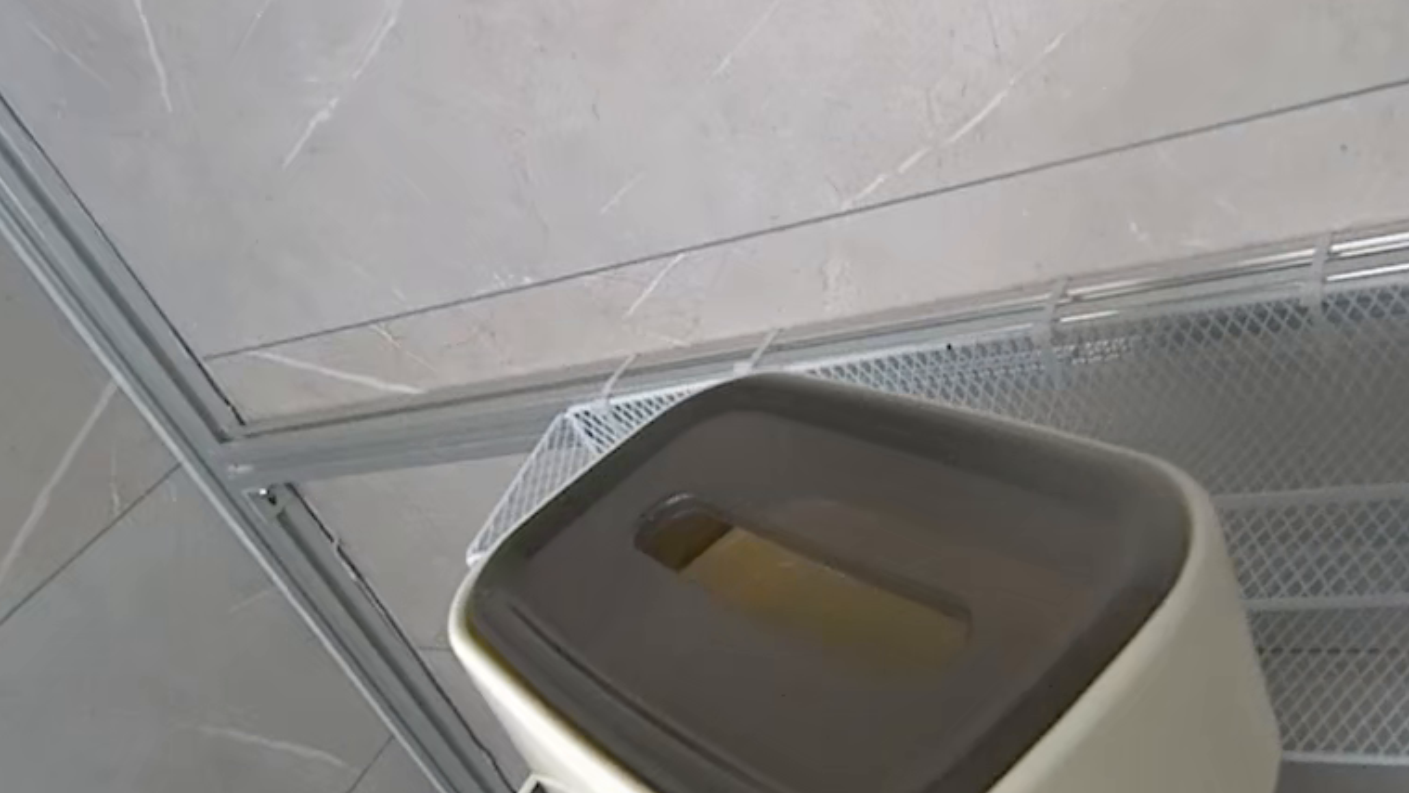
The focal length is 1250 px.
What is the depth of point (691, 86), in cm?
53.5
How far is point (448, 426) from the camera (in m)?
0.729
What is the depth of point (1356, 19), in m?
0.413
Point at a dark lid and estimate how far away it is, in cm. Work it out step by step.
Pixel: (836, 584)
Opposite edges: (643, 782), (971, 417)
Apparent size = √((971 - 643)² + (782 - 417)²) = 491 px
Physical size ≈ 10.8 cm
Depth = focal length × physical size / apparent size = 1250 × 10.8 / 491 = 27.5 cm
